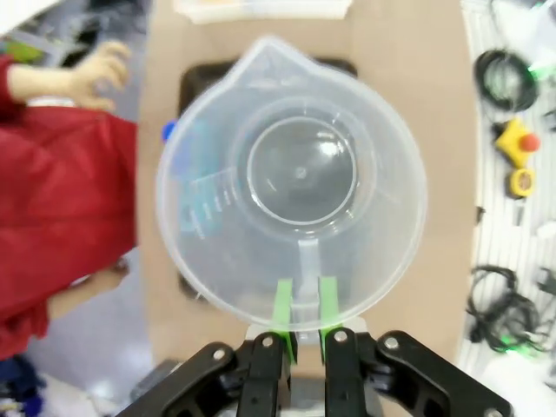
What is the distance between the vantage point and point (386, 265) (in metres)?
0.115

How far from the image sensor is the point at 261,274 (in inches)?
5.60

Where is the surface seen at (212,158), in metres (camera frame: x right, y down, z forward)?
(-0.030, -0.024, 0.136)

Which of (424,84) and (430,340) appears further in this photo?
(430,340)

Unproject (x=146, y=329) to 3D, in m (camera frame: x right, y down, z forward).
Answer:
(-0.759, 0.655, 1.591)

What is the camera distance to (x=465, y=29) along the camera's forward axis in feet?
1.409

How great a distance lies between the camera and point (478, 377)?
62.2 cm

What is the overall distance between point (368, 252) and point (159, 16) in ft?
1.979

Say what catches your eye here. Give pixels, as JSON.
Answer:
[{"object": "clear measuring beaker", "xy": [291, 182]}]

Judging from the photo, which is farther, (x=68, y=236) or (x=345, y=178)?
(x=68, y=236)

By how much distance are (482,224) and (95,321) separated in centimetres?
200.8

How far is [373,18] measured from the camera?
1.484ft

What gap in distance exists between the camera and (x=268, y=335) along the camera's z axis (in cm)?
10.9

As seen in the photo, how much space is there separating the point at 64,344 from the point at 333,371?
240.1 centimetres

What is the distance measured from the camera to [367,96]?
0.096 meters

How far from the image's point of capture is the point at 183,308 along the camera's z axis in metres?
0.547

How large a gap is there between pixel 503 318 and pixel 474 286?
0.119 metres

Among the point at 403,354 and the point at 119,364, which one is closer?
the point at 403,354
